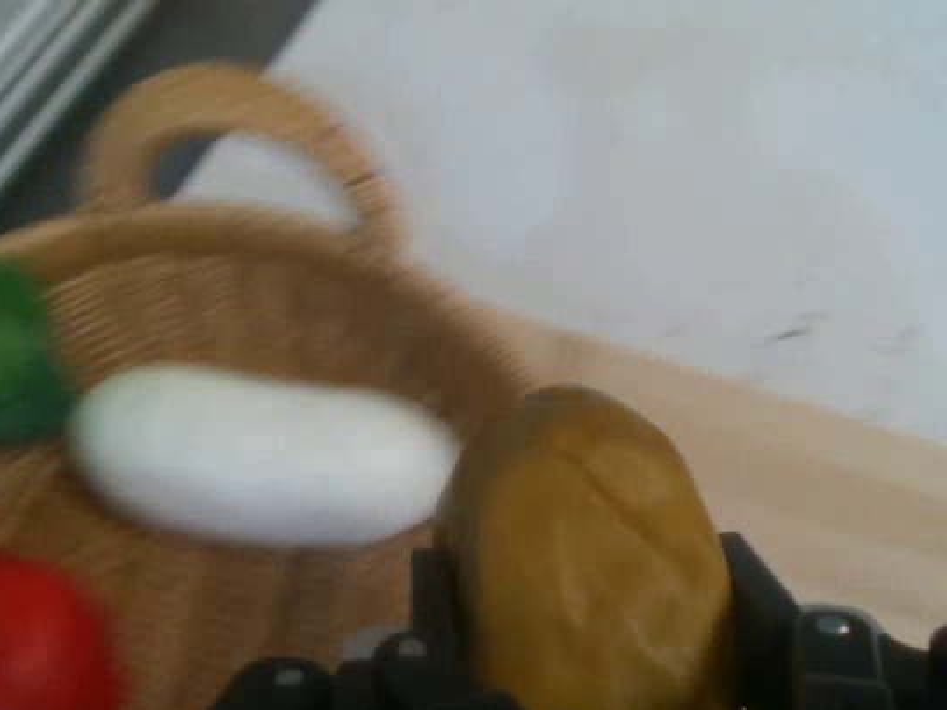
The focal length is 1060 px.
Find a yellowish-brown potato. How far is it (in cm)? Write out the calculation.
Location: (592, 572)
Endpoints: (459, 587), (727, 565)
Size in the image = √((727 − 459)² + (587 − 565)²) = 269 px
Physical size ≈ 4.0 cm
Depth = focal length × physical size ÷ size in the image = 1060 × 4.0 ÷ 269 = 15.8 cm
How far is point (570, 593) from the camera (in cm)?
15.3
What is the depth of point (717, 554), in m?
0.162
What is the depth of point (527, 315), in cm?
42.1
